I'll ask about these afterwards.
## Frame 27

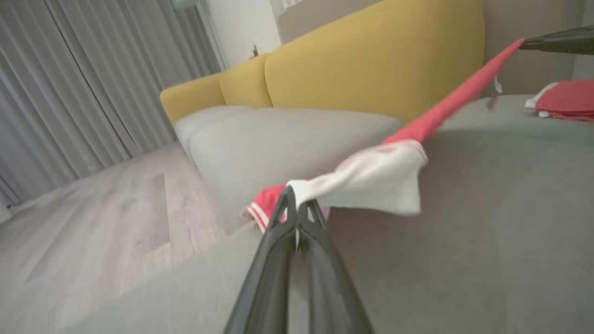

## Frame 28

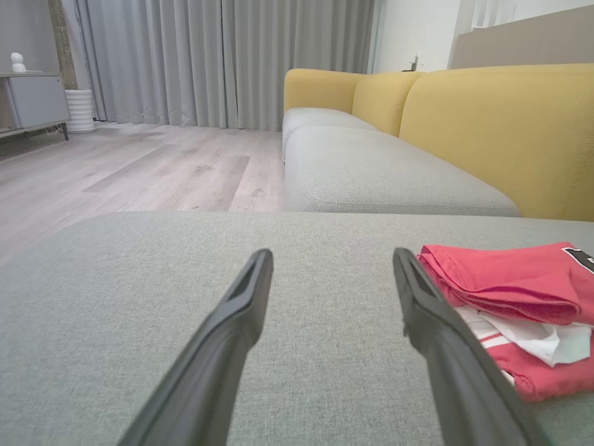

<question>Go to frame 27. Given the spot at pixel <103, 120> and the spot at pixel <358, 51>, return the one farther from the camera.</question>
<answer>the spot at pixel <103, 120></answer>
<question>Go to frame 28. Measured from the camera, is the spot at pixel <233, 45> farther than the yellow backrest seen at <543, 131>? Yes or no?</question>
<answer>yes</answer>
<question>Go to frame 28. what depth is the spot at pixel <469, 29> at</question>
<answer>5.1 ft</answer>
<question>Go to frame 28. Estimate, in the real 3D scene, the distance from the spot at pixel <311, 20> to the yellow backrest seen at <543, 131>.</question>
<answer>10.4 ft</answer>
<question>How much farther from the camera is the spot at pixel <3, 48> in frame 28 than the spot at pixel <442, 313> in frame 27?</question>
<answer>6.9 ft</answer>
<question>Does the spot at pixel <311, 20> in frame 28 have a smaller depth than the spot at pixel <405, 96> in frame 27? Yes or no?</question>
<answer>no</answer>
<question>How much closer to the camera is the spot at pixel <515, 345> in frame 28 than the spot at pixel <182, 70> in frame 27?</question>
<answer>9.1 ft</answer>
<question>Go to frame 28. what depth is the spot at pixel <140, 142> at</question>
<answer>8.6 ft</answer>
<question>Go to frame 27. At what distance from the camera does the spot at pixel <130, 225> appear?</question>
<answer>4.1 ft</answer>
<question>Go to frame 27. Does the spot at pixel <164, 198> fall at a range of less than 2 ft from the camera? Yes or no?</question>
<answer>no</answer>
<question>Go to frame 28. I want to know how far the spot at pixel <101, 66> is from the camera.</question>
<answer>10.8 ft</answer>
